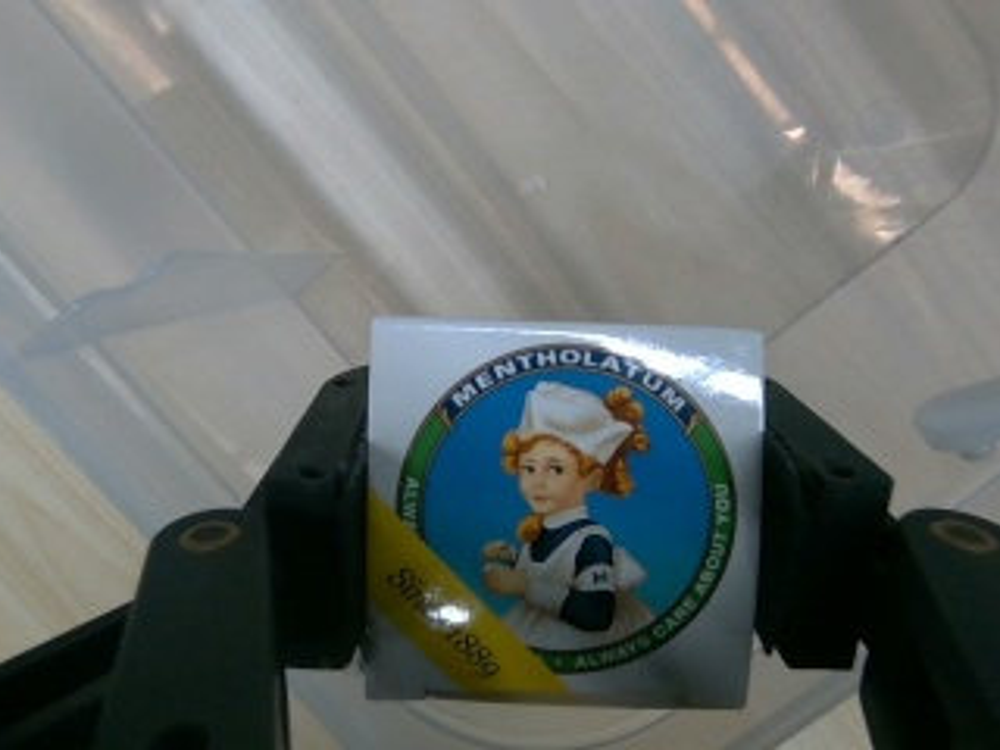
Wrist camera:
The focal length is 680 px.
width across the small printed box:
4.7 cm
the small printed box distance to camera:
8.2 cm
